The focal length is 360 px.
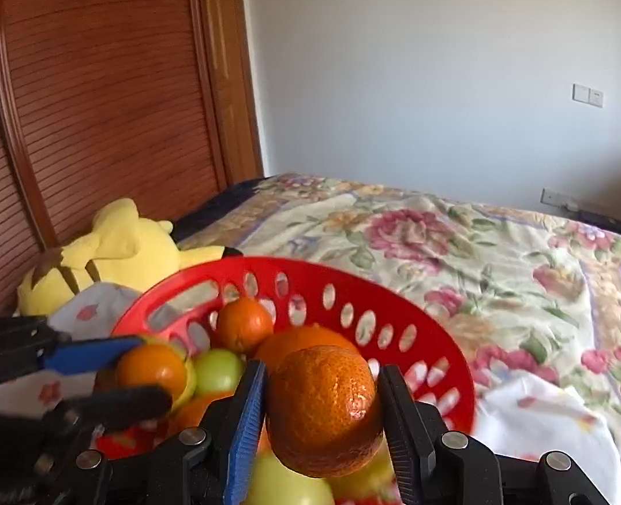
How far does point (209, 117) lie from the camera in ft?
3.808

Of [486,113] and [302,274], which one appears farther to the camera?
[486,113]

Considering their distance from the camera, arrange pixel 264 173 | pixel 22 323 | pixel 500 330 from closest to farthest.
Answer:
pixel 22 323 < pixel 500 330 < pixel 264 173

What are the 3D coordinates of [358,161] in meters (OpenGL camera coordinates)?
(0.286, 0.549, -2.080)

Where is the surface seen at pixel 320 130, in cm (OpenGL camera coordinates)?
(5.8, 75.0, -209.3)

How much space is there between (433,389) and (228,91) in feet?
6.913

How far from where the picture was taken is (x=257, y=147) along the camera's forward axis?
2.257 meters

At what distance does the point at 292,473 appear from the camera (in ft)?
0.442

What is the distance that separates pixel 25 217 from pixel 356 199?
104.1cm

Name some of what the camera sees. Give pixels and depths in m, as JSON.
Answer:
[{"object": "dimpled mandarin", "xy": [323, 409], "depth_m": 0.095}]

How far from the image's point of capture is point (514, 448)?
0.212 meters

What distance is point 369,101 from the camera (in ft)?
6.070

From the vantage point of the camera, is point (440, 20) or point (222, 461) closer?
point (222, 461)

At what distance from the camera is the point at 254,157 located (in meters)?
2.279

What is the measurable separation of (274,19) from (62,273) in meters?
1.912

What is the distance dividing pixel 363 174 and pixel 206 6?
1.381 metres

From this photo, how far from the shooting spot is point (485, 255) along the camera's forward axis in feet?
2.955

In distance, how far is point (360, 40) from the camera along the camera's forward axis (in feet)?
5.481
